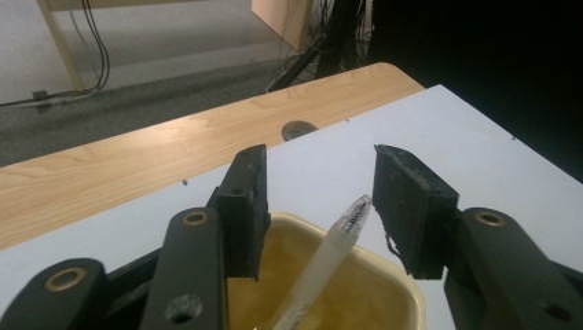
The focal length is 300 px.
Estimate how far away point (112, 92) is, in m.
1.301
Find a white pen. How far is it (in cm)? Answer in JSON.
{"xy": [338, 242], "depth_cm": 12.7}
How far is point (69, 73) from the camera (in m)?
1.251
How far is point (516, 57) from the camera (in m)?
0.843
